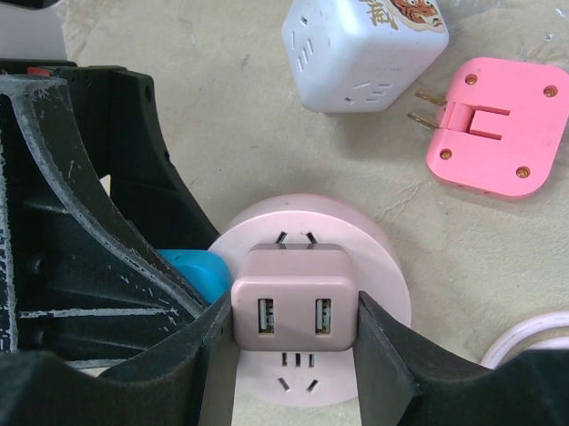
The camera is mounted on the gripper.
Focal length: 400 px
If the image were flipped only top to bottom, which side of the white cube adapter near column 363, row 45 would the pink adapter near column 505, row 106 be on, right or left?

right

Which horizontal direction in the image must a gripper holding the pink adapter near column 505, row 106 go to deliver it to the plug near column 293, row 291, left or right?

left

